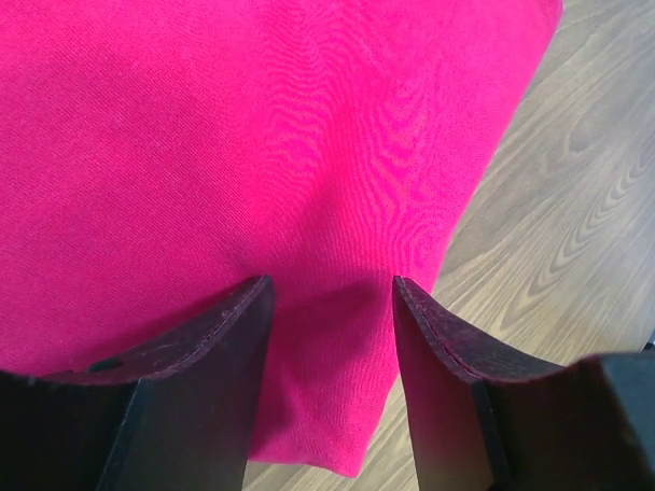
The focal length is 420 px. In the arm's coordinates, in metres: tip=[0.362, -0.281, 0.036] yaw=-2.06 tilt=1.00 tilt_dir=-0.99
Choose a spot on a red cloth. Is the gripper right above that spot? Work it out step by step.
Red cloth: at (209, 130)
Spot straight below the gripper: (327, 283)
Gap right in the picture ≈ -0.041 m
Gap up in the picture ≈ 0.050 m
Picture right, in the arm's axes = (cos(yaw), sin(yaw)) = (cos(-2.06), sin(-2.06)) = (-0.470, -0.883)
Picture up, in the arm's axes = (-sin(yaw), cos(yaw)) = (0.883, -0.470)
Move = gap right × picture right + gap up × picture up = -0.041 × (-0.470, -0.883) + 0.050 × (0.883, -0.470) = (0.063, 0.013) m
Goal = tip + move = (0.362, -0.281) + (0.063, 0.013) = (0.425, -0.268) m
Distance to move = √(0.063² + 0.013²) = 0.064 m
Lined up (within 0.02 m)? 0.064 ≥ 0.02, so no
